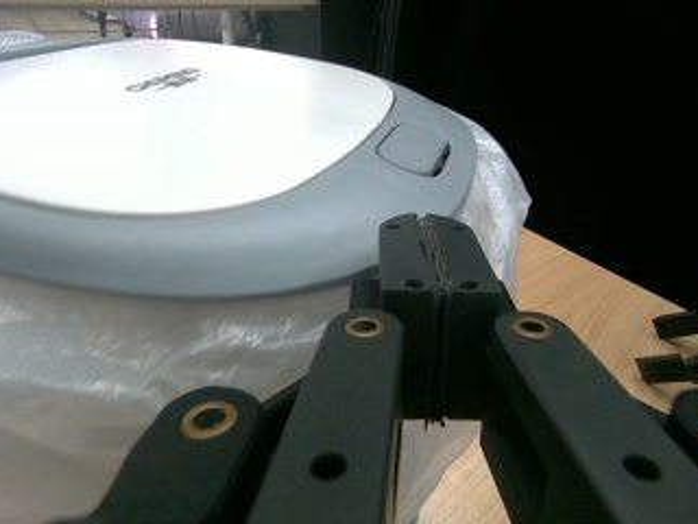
**Question:** What's the z-distance of the spot at pixel (426, 280) from the camera?
A) 42 millimeters B) 84 millimeters C) 60 millimeters D) 119 millimeters
**Answer:** B) 84 millimeters

**Question:** I want to know how far the lid button at (415, 149) is from the camera.
A) 334 millimeters B) 33 millimeters C) 154 millimeters D) 71 millimeters
**Answer:** C) 154 millimeters

**Question:** Depth estimate for the spot at pixel (105, 367), please.
A) 98 millimeters B) 63 millimeters
**Answer:** A) 98 millimeters

**Question:** The spot at pixel (341, 289) closer than the spot at pixel (507, 217)?
A) No B) Yes
**Answer:** B) Yes

